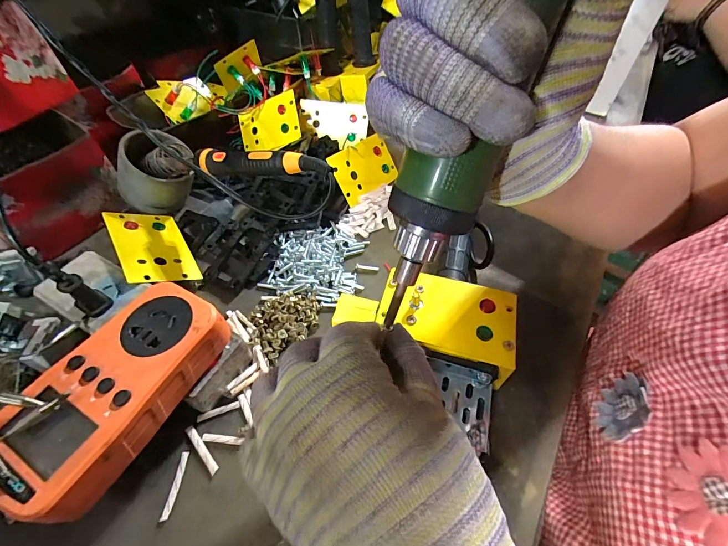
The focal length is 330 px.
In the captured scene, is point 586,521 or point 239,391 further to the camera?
point 239,391

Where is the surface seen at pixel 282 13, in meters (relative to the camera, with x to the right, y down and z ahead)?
(-0.110, -0.350, 0.448)

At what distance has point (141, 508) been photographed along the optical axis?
0.670 ft

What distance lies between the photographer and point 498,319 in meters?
0.239

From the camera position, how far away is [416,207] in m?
0.144

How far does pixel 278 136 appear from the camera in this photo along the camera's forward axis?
16.62 inches

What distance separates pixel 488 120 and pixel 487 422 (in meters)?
0.180

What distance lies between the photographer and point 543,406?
0.238 metres

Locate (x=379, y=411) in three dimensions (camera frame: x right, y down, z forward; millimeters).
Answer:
(6, 50, 120)

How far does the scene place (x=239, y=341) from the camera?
240 mm

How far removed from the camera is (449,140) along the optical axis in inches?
4.61

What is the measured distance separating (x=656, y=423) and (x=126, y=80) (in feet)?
1.989

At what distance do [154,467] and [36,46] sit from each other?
412mm

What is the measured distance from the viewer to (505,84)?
11.0 cm

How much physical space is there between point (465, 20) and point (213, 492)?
272 mm

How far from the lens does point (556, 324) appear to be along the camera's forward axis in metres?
0.281

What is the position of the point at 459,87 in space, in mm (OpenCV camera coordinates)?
(32, -62, 111)

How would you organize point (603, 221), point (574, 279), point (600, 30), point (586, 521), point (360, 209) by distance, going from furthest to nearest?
point (360, 209), point (574, 279), point (603, 221), point (586, 521), point (600, 30)

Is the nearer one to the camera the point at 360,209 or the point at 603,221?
the point at 603,221

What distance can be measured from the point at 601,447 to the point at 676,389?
5.0 centimetres

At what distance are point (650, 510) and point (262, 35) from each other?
609 millimetres

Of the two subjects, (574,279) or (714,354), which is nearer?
(714,354)

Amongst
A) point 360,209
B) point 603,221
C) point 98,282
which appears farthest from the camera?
point 360,209
